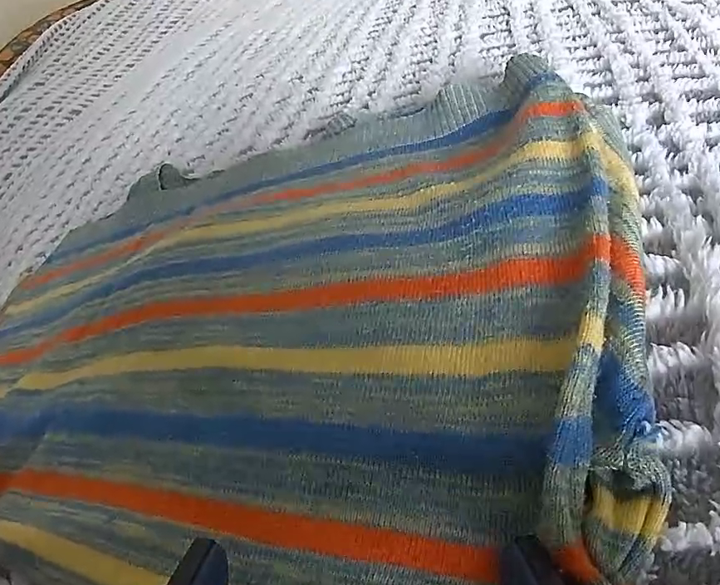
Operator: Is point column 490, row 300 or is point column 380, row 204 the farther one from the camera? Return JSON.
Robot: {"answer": "point column 380, row 204"}
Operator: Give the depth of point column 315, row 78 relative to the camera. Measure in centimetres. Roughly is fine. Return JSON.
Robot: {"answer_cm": 40}
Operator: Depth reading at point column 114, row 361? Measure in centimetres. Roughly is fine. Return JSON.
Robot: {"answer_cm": 19}
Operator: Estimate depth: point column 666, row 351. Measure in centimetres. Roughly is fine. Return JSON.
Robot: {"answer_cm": 12}
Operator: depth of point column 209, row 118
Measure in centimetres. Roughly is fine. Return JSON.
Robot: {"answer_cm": 43}
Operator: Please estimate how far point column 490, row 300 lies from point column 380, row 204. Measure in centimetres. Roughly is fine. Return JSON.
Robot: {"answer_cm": 7}
